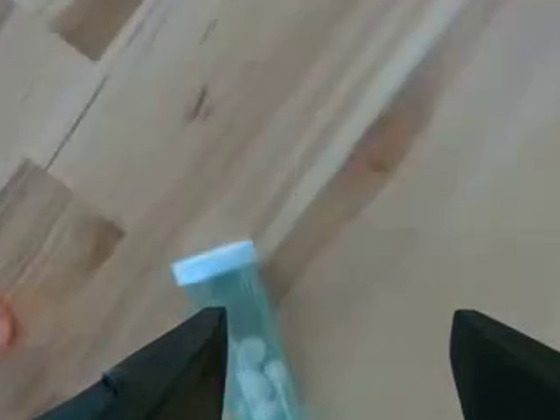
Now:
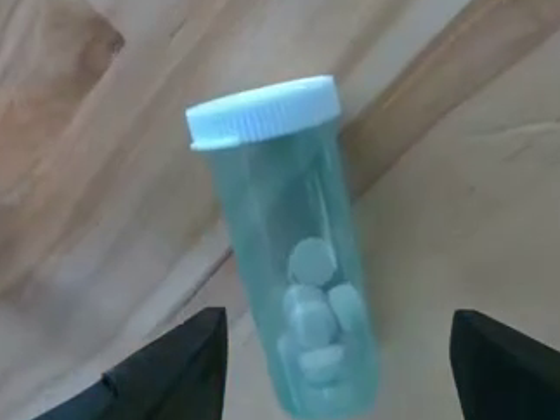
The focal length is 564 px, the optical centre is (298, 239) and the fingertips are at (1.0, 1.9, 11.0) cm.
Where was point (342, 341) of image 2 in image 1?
[277, 398]
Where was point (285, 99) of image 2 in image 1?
[229, 254]
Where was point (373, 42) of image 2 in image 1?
[271, 220]
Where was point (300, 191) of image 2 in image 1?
[242, 305]
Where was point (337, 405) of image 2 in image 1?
out of view
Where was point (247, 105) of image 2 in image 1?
[205, 258]
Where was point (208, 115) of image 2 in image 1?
[185, 266]
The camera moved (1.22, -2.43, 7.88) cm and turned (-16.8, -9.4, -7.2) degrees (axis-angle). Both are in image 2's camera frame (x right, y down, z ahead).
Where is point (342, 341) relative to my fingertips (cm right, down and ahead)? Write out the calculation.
In image 1: (277, 398)
Lens distortion: small
Corrected for the turn = (277, 398) rotated by (16.8, 9.4, 7.2) degrees = (360, 231)
Disparity in y = 231 - 341 = -110 px
Pixels from centre = 231 - 239 = -8 px
Depth = (focal length * move down - pixels from centre * move ahead) / disparity = (564 * (-2.43) - (-8) * 7.88) / (-110) = (-1370.52 - (-63.04)) / (-110) = -1307.48 / (-110) = 11.9 cm
Right of the camera = (x - centre x) * depth / focal length = (342 - 298) * 11.9 / 564 = 0.9 cm
Down from the camera = (y - centre y) * depth / focal length = (341 - 239) * 11.9 / 564 = 2.2 cm
From the fingertips = (right, down, depth) - fingertips = (0.9, 2.2, 11.9) - (1.0, 1.9, 11.0) = (-0.1, 0.3, 0.9) cm
Between the fingers? maybe
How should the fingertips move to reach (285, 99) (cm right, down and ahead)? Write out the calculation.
In image 1: (229, 254)
Lens distortion: small
Corrected for the turn = (229, 254) rotated by (16.8, 9.4, 7.2) degrees = (331, 82)
Disparity in x = 331 - 285 = 46 px
Pixels from centre = 331 - 298 = 33 px
Depth = (focal length * move right - pixels from centre * move ahead) / disparity = (564 * 1.22 - 33 * 7.88) / 46 = (688.08 - 260.04) / 46 = 428.04 / 46 = 9.3 cm
Right of the camera = (x - centre x) * depth / focal length = (285 - 298) * 9.3 / 564 = -0.2 cm
Down from the camera = (y - centre y) * depth / focal length = (99 - 239) * 9.3 / 564 = -2.3 cm
From the fingertips = (right, down, depth) - fingertips = (-0.2, -2.3, 9.3) - (1.0, 1.9, 11.0) = (-1.2, -4.2, -1.7) cm
Between the fingers? no
